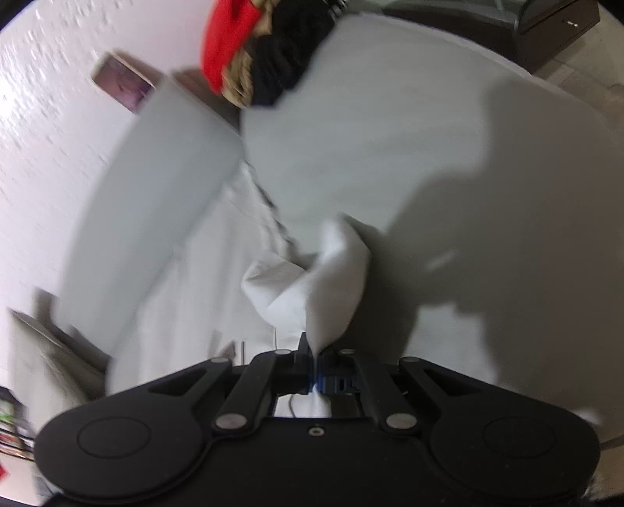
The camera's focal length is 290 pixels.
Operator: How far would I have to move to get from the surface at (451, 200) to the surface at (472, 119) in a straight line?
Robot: Around 65 mm.
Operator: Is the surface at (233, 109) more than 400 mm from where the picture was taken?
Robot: Yes.
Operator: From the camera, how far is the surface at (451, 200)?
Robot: Around 169 mm.
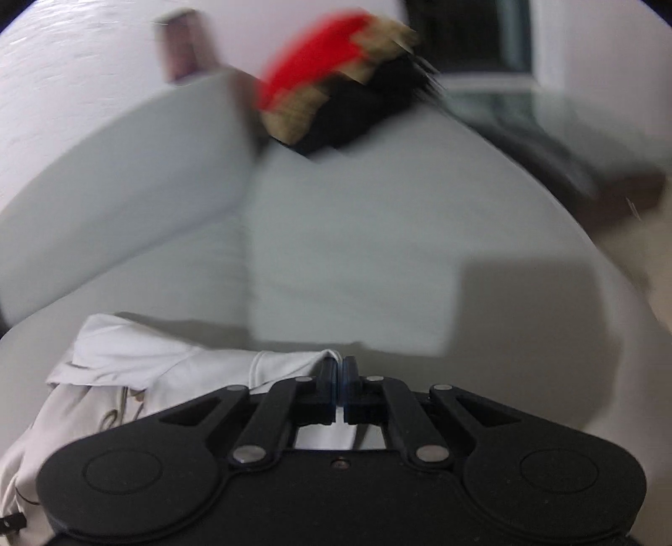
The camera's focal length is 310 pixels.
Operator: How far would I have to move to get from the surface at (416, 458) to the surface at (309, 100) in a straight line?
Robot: Around 438 mm.
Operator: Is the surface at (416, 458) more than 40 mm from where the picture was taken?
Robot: Yes.
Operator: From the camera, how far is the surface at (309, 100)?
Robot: Around 370 mm.
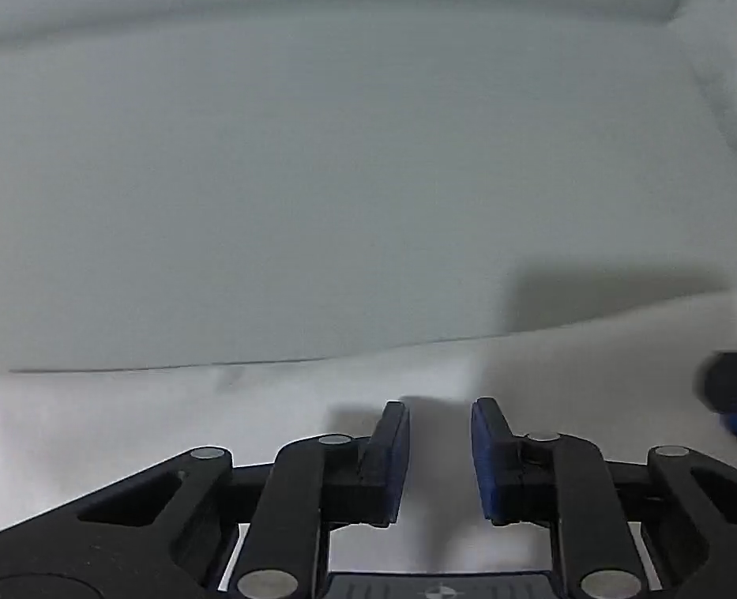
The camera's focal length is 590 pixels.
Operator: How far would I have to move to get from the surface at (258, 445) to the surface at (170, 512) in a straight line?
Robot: Around 102 mm.
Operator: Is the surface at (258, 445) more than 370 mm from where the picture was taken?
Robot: No.
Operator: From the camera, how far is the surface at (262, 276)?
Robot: Around 225 mm.
